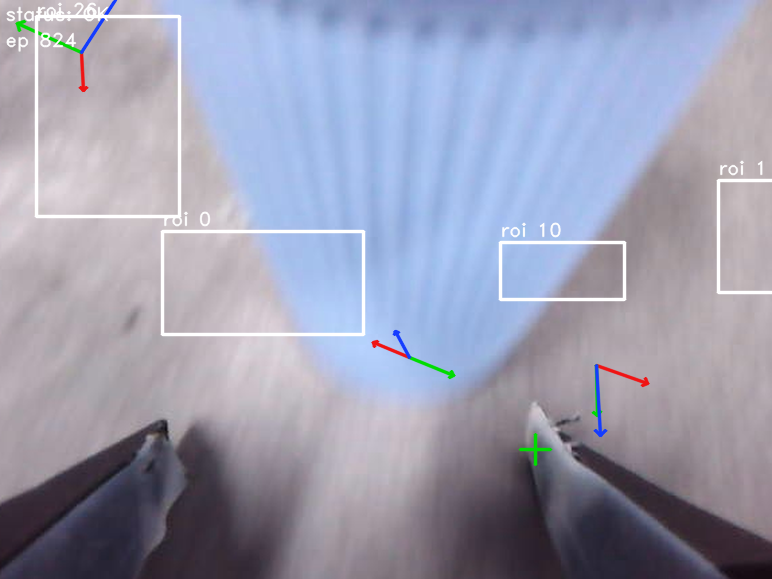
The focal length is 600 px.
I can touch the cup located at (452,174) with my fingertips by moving 0.011 m right, 0.063 m up and 0.047 m back.
